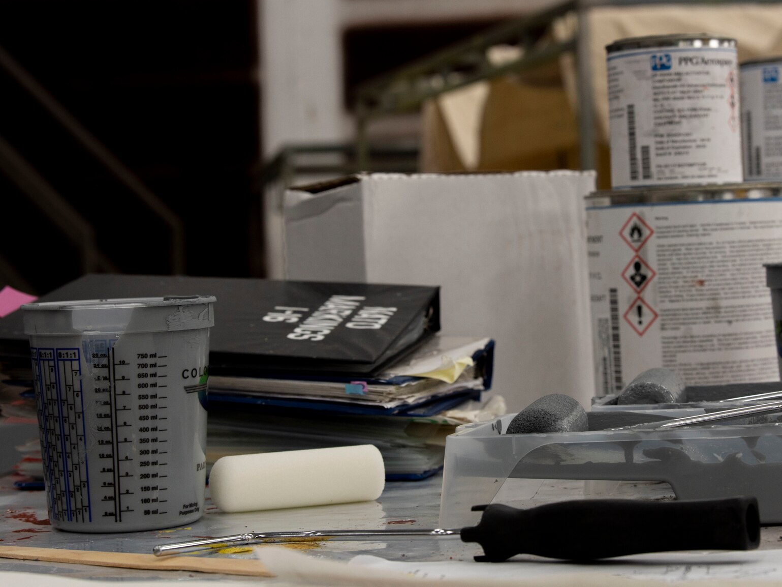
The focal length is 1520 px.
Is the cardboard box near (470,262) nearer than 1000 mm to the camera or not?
No
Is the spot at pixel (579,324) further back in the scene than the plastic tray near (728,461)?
Yes
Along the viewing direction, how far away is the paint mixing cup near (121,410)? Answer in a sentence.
It's 910 mm away.
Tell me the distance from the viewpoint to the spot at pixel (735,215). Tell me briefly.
Roughly 1154 mm.
